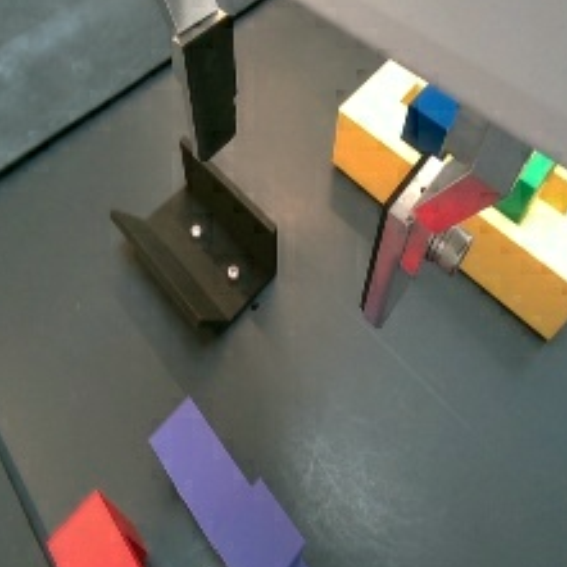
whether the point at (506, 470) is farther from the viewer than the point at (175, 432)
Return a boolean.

true

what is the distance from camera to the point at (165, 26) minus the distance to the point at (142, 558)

23.7 centimeters

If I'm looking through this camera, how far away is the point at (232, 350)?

32.8 centimeters

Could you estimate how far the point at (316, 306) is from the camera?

34.9 centimeters

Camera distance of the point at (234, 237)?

36.7 centimeters

